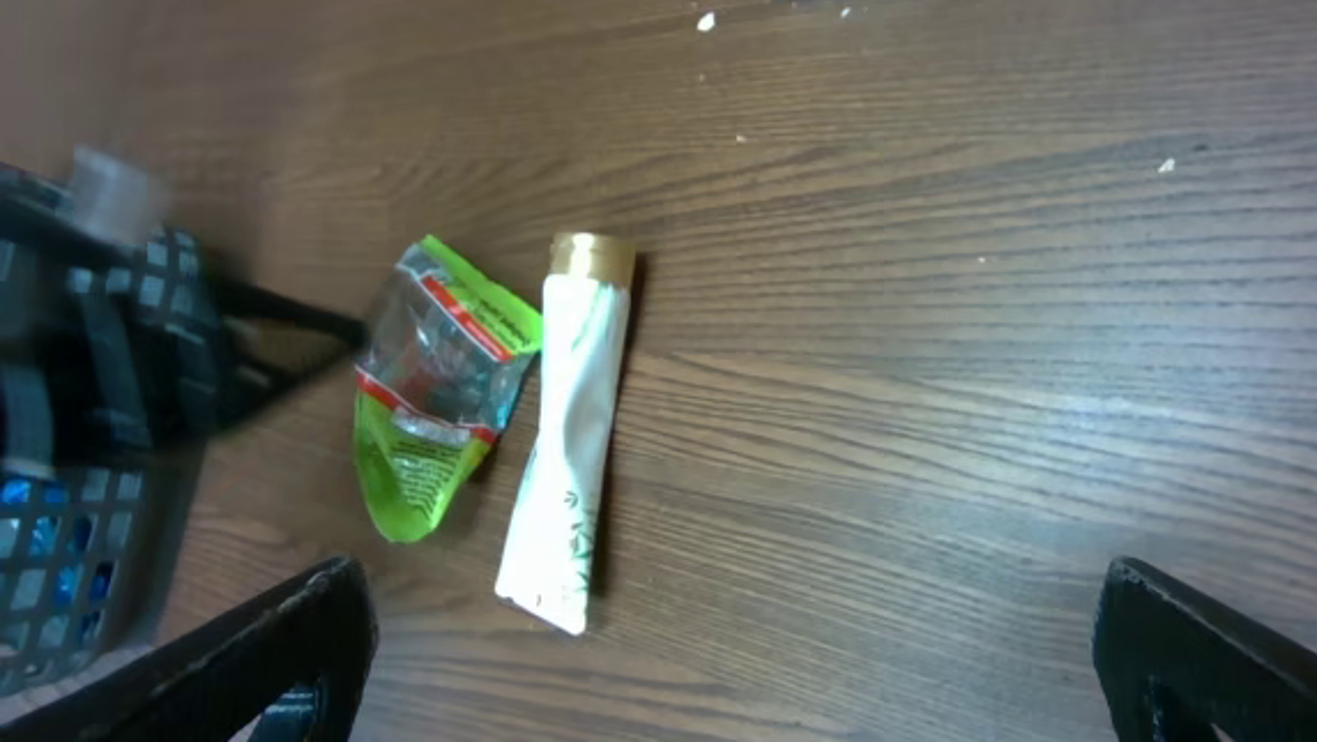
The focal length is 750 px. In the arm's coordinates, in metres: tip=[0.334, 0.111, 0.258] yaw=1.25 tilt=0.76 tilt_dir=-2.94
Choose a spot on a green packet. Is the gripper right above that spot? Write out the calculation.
Green packet: at (457, 330)
Going straight down, the gripper lands at: (992, 519)
Gap right in the image ≈ -0.304 m
Gap up in the image ≈ 0.107 m
Image right, in the arm's axes = (cos(yaw), sin(yaw)) = (cos(1.25), sin(1.25)) = (0.315, 0.949)
Image up, in the arm's axes = (-sin(yaw), cos(yaw)) = (-0.949, 0.315)
Move = gap right × image right + gap up × image up = -0.304 × (0.315, 0.949) + 0.107 × (-0.949, 0.315) = (-0.197, -0.255) m
New position = tip + move = (0.334, 0.111) + (-0.197, -0.255) = (0.137, -0.144) m
Distance to move = √((-0.197)² + (-0.255)²) = 0.322 m
Lined up (within 0.02 m)? 0.322 ≥ 0.02, so no
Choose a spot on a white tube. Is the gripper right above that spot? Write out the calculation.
White tube: at (585, 289)
Going straight down, the gripper lands at: (992, 519)
Gap right in the image ≈ -0.199 m
Gap up in the image ≈ 0.118 m
Image right, in the arm's axes = (cos(yaw), sin(yaw)) = (cos(1.25), sin(1.25)) = (0.315, 0.949)
Image up, in the arm's axes = (-sin(yaw), cos(yaw)) = (-0.949, 0.315)
Move = gap right × image right + gap up × image up = -0.199 × (0.315, 0.949) + 0.118 × (-0.949, 0.315) = (-0.175, -0.152) m
New position = tip + move = (0.334, 0.111) + (-0.175, -0.152) = (0.159, -0.041) m
Distance to move = √((-0.175)² + (-0.152)²) = 0.232 m
Lined up (within 0.02 m)? 0.232 ≥ 0.02, so no
